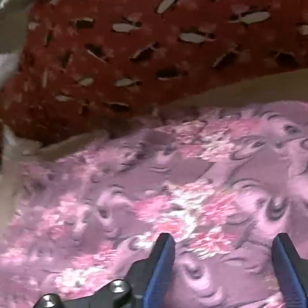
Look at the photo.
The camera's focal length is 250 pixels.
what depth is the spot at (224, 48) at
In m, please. 0.315 m from the camera.
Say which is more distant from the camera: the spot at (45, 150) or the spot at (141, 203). That's the spot at (45, 150).
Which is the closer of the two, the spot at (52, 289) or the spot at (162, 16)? It's the spot at (52, 289).
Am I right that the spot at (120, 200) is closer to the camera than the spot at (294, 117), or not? no
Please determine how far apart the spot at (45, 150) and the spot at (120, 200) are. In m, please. Roughly 0.449 m.
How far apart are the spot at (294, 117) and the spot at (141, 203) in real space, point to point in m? Estimated: 0.135 m.
